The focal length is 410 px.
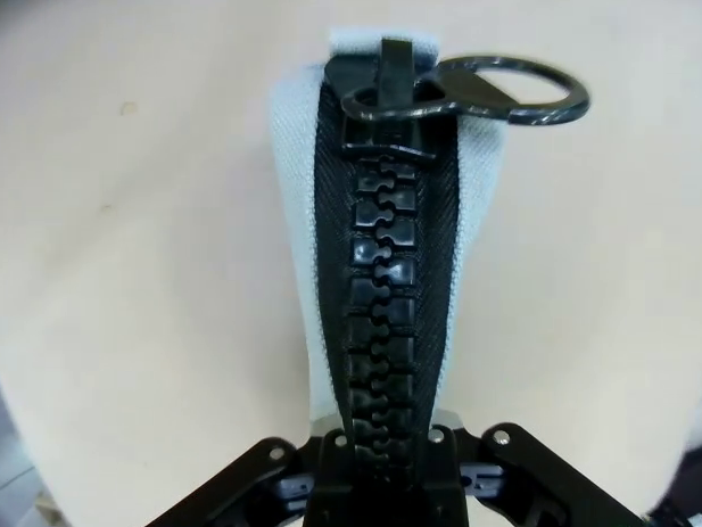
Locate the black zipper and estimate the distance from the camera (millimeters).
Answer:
[382,309], 81 millimeters

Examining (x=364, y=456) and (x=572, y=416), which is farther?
(x=572, y=416)

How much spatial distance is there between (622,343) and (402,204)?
240 mm

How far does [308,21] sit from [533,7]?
126 mm

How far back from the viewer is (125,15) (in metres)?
0.188

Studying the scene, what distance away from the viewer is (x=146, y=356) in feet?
0.781

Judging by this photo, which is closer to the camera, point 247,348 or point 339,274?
point 339,274

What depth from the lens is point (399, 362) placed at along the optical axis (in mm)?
82

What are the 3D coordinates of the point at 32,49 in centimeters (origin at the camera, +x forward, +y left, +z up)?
(18.9, 21.6, 14.5)

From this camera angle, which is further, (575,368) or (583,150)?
(575,368)

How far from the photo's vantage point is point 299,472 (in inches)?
3.64

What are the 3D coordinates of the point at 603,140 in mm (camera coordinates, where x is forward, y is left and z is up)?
(203, -148, 73)

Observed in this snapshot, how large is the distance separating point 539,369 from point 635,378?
87 mm

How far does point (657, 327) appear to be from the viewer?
23.0 cm

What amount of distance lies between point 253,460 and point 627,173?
246 mm

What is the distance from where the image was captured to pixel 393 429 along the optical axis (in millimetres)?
85

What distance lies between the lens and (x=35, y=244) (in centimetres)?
22.1

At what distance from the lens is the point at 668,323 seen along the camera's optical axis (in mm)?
230
